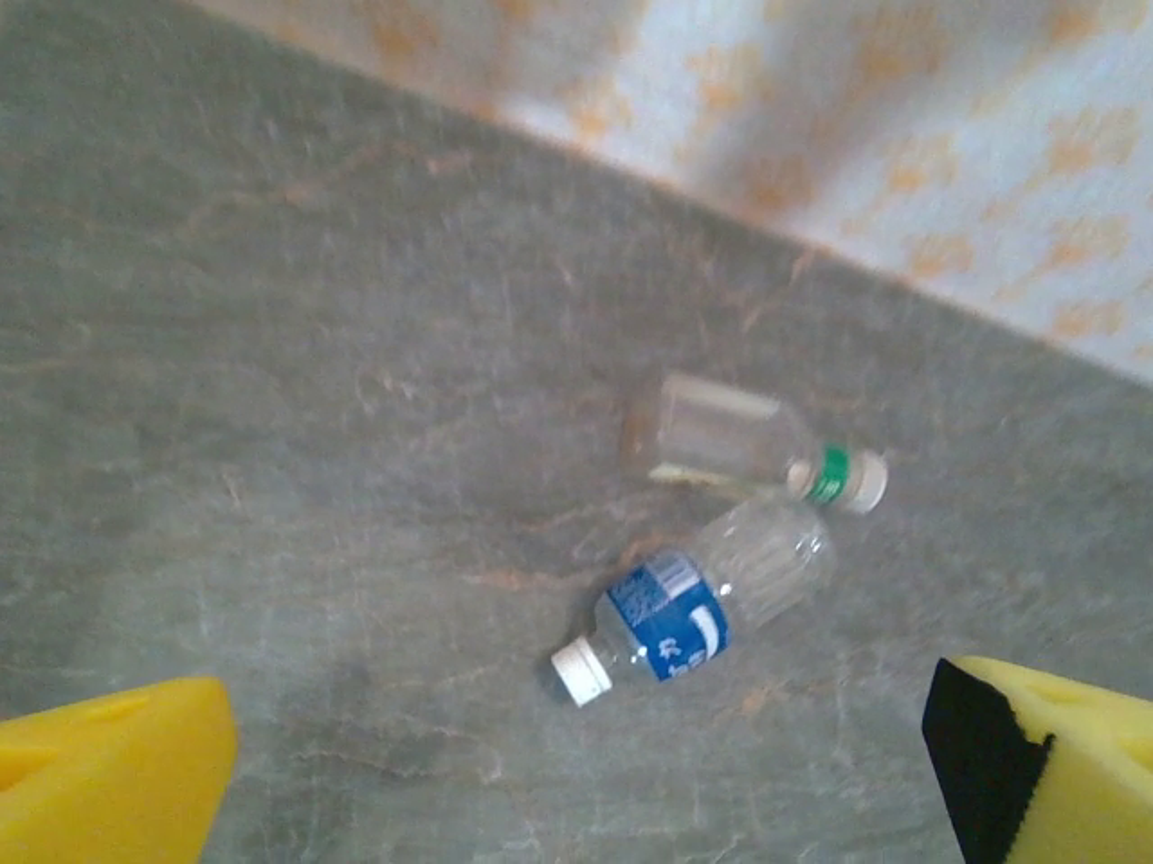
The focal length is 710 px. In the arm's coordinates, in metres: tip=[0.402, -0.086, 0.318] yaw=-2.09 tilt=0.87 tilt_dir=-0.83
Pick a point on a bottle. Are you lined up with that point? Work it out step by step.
Bottle: at (694, 431)
Spot straight below the gripper: (381, 702)
Offset right in the image ~ 0.155 m
Offset up in the image ~ 0.144 m
Image right, in the arm's axes = (cos(yaw), sin(yaw)) = (cos(-2.09), sin(-2.09)) = (-0.496, -0.868)
Image up, in the arm's axes = (-sin(yaw), cos(yaw)) = (0.868, -0.496)
Move = offset right * image right + offset up * image up = 0.155 * (-0.496, -0.868) + 0.144 * (0.868, -0.496) = (0.048, -0.206) m
Goal = tip + move = (0.402, -0.086) + (0.048, -0.206) = (0.450, -0.292) m
Length of the move = sqrt(0.048**2 + (-0.206)**2) = 0.212 m
Lined up (within 0.02 m)? 0.212 >= 0.02, so no
